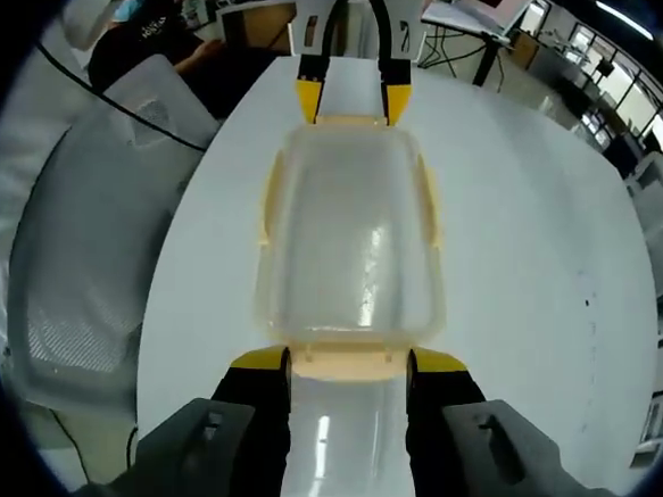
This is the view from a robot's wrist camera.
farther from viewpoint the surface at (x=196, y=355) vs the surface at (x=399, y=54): The surface at (x=196, y=355).
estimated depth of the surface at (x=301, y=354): 11 cm.
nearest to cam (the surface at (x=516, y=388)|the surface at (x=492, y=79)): The surface at (x=516, y=388).
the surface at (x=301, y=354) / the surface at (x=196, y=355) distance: 16 cm.
